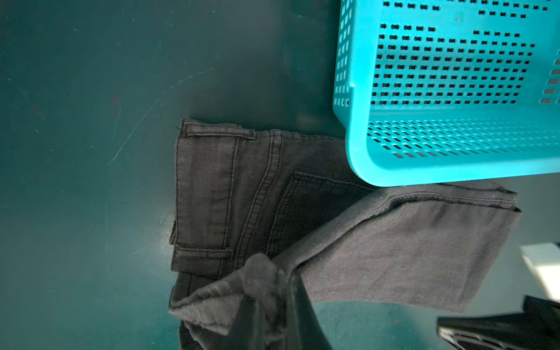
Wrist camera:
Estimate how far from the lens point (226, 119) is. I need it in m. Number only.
0.205
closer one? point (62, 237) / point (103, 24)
point (103, 24)
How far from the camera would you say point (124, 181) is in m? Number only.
0.205
